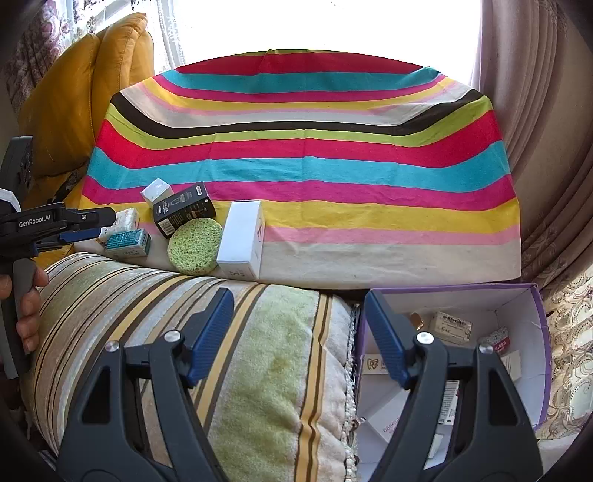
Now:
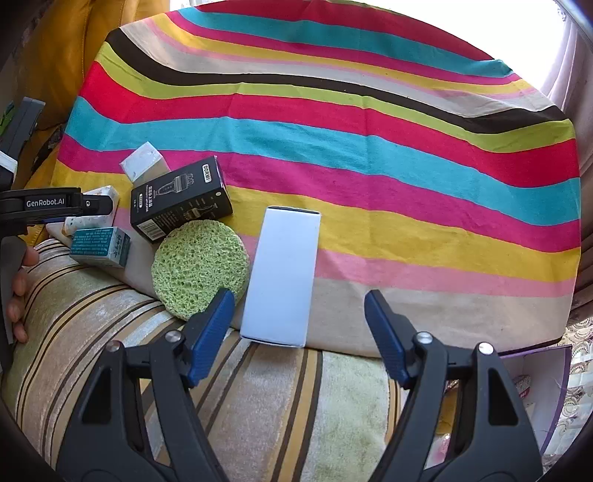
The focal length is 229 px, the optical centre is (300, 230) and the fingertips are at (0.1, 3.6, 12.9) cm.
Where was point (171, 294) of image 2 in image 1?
[179, 259]
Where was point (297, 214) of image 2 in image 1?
[248, 202]
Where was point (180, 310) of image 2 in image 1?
[185, 266]
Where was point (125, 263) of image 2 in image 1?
[148, 252]
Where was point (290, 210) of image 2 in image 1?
[244, 201]
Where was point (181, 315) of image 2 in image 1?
[185, 270]
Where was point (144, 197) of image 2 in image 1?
[162, 207]
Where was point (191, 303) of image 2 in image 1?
[192, 261]
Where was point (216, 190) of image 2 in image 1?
[205, 198]
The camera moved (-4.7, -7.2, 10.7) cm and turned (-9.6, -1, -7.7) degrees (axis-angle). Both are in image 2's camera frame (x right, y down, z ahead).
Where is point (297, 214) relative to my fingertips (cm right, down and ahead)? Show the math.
Same point in image 1: (248, 202)
Lens distortion: small
Without the rotation = (248, 202) rotated by (9.6, 1, 7.7) degrees = (257, 155)
Shift in y = 155 − 214 = -59 px
Pixels from centre = 155 − 230 = -75 px
Depth = (focal length × move down − pixels from centre × move ahead) / shift = (229 × (-7.2) − (-75) × 10.7) / (-59) = (-1648.8 − (-802.5)) / (-59) = -846.3 / (-59) = 14.3 cm
Right of the camera = (x − centre x) × depth / focal length = (297 − 300) × 14.3 / 229 = -0.2 cm
Down from the camera = (y − centre y) × depth / focal length = (214 − 230) × 14.3 / 229 = -1.0 cm
Offset = (right, down, depth) − fingertips = (-0.2, -1.0, 14.3) − (0.1, 3.6, 12.9) = (-0.3, -4.6, 1.4) cm
Between the fingers? no
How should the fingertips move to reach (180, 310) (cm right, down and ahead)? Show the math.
Same point in image 1: (185, 266)
Lens distortion: too large to triangulate
Depth ≈ 13.7 cm
Right of the camera ≈ -8.3 cm
Down from the camera ≈ 5.6 cm
Offset = (right, down, depth) − fingertips = (-8.3, 5.6, 13.7) − (0.1, 3.6, 12.9) = (-8.4, 2.0, 0.8) cm
Between the fingers? no
